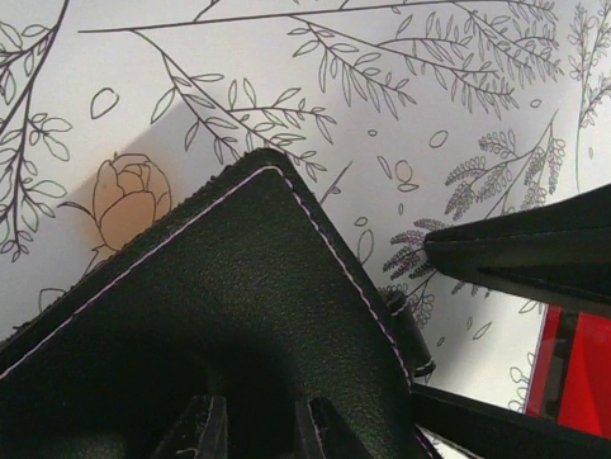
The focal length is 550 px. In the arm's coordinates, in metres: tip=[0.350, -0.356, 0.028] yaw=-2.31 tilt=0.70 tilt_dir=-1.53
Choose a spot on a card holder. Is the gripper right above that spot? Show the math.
Card holder: pixel (219, 270)
Spot straight below the gripper: (253, 422)
Gap right in the image ≈ -0.007 m
Gap up in the image ≈ 0.027 m
Image right, in the arm's axes = (cos(yaw), sin(yaw)) = (cos(-2.31), sin(-2.31)) = (-0.674, -0.739)
Image up, in the arm's axes = (-sin(yaw), cos(yaw)) = (0.739, -0.674)
Move = gap right * image right + gap up * image up = -0.007 * (-0.674, -0.739) + 0.027 * (0.739, -0.674) = (0.025, -0.013) m
New position = tip + move = (0.350, -0.356) + (0.025, -0.013) = (0.375, -0.369) m
Distance to move = sqrt(0.025^2 + (-0.013)^2) = 0.028 m
Lined up (within 0.02 m)? 0.028 >= 0.02, so no
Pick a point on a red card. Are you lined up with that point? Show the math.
Red card: pixel (593, 364)
Spot straight below the gripper: (253, 422)
Gap right in the image ≈ 0.145 m
Gap up in the image ≈ -0.011 m (as if seen from straight overhead; perspective puts the point's pixel above the landing spot)
Image right, in the arm's axes = (cos(yaw), sin(yaw)) = (cos(-2.31), sin(-2.31)) = (-0.674, -0.739)
Image up, in the arm's axes = (-sin(yaw), cos(yaw)) = (0.739, -0.674)
Move = gap right * image right + gap up * image up = 0.145 * (-0.674, -0.739) + (-0.011) * (0.739, -0.674) = (-0.106, -0.100) m
New position = tip + move = (0.350, -0.356) + (-0.106, -0.100) = (0.244, -0.456) m
Distance to move = sqrt((-0.106)^2 + (-0.100)^2) = 0.146 m
Lined up (within 0.02 m)? 0.146 >= 0.02, so no
